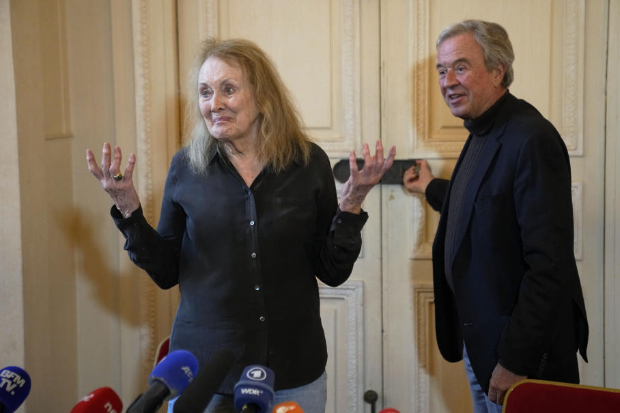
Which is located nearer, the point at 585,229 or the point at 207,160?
the point at 207,160

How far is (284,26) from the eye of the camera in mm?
2479

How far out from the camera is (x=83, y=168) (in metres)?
2.39

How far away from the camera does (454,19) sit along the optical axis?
238cm

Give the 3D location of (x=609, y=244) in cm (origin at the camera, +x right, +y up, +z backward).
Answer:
(111, -14, -235)

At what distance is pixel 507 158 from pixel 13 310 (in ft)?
5.02

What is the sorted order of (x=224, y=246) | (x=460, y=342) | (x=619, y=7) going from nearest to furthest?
1. (x=224, y=246)
2. (x=460, y=342)
3. (x=619, y=7)

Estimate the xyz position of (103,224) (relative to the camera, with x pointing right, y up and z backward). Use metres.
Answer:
(-0.80, -0.07, -2.47)

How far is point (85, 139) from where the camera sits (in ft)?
7.89

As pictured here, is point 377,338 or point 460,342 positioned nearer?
point 460,342

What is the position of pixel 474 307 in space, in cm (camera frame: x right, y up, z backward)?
(43, -27, -166)

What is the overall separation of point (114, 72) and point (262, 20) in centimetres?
61

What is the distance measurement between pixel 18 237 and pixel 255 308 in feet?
2.85

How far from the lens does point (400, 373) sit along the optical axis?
253 cm

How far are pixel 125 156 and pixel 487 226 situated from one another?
4.89ft

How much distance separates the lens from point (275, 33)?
97.8 inches

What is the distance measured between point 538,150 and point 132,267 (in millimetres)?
1631

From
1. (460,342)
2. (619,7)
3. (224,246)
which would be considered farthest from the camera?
(619,7)

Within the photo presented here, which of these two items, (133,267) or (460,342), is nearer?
(460,342)

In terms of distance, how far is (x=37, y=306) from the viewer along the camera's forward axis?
6.78 ft

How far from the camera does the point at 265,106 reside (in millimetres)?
1627

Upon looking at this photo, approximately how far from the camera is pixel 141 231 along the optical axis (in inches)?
61.1

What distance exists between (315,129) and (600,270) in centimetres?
121
